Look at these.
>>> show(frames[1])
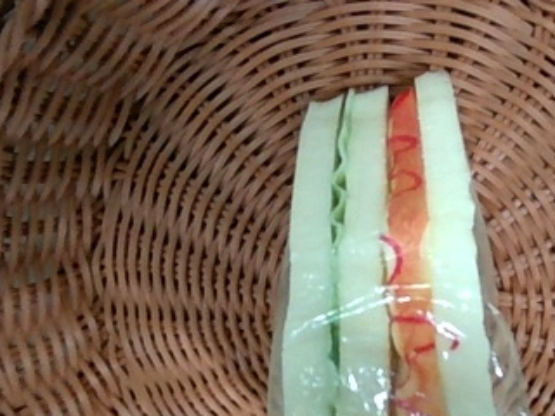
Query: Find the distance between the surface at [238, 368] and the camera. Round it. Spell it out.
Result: twenty-five centimetres
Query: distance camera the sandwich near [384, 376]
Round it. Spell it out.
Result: fourteen centimetres
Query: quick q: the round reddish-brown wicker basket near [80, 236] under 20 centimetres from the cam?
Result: nope
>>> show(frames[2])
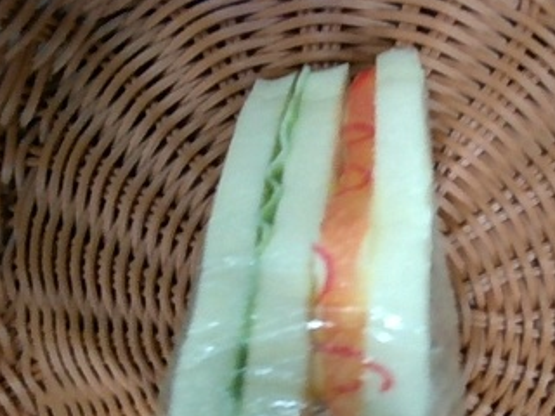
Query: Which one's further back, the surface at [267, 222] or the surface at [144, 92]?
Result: the surface at [144, 92]
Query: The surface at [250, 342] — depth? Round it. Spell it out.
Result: thirteen centimetres
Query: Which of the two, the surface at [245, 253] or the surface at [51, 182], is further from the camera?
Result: the surface at [51, 182]
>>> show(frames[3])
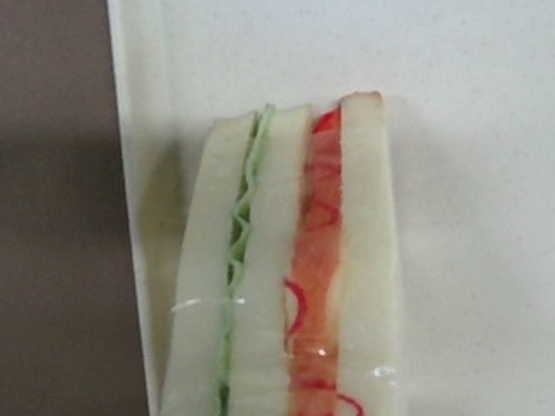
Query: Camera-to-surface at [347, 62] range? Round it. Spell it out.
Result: nineteen centimetres
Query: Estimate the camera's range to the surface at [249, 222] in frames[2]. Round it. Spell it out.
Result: fifteen centimetres
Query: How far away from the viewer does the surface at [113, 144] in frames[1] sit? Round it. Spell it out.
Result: twenty-five centimetres
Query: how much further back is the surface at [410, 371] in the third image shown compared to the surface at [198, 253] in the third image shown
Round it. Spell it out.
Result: five centimetres
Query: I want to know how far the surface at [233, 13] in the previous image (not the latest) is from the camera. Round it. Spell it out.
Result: twenty centimetres
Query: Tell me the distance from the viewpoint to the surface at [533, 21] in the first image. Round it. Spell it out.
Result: twenty-one centimetres
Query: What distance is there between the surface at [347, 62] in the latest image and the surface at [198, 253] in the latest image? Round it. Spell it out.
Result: seven centimetres
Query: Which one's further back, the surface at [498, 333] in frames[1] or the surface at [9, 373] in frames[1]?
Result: the surface at [9, 373] in frames[1]
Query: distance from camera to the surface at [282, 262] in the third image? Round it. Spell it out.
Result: fourteen centimetres
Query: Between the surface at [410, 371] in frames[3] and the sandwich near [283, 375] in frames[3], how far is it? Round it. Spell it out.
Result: eight centimetres
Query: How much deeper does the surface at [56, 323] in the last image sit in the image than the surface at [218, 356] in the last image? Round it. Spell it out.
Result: eight centimetres
